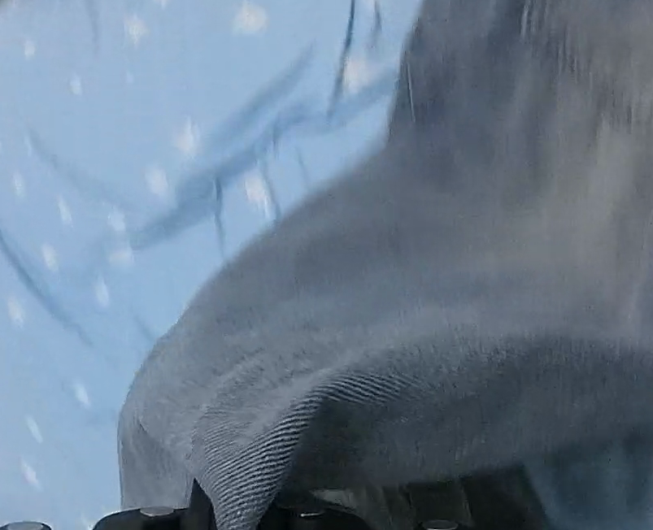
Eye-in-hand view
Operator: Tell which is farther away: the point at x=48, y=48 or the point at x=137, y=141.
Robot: I think the point at x=48, y=48.
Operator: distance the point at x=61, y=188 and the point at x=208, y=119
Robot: They're about 21.6 cm apart.
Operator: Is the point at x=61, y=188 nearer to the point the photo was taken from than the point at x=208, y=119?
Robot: nope
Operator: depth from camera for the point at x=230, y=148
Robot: The point at x=230, y=148 sits about 42.8 cm away.
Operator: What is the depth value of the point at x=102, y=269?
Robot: That's 50.9 cm.
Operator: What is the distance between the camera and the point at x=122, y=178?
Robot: Estimated at 50.5 cm.
